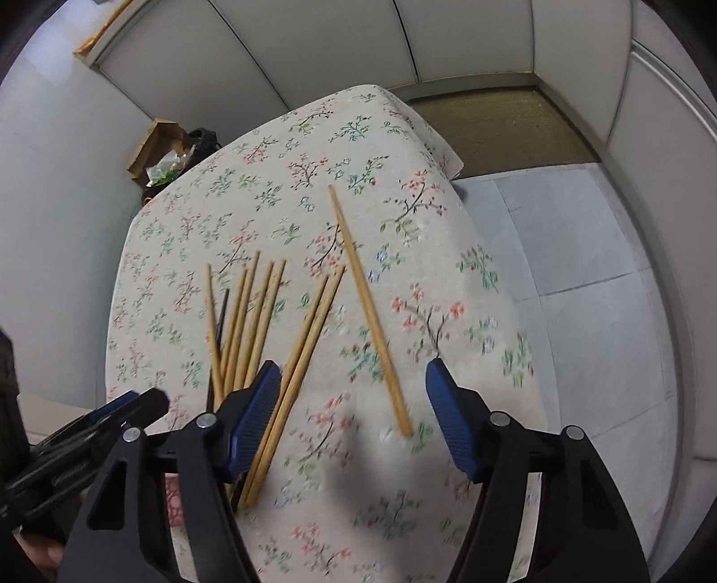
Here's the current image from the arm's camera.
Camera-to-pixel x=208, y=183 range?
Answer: 36 cm
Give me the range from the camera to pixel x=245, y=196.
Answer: 32 cm
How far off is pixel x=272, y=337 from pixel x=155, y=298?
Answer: 24 cm
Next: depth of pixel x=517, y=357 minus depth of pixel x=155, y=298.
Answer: -16 cm
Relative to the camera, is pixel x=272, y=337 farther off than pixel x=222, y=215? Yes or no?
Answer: No
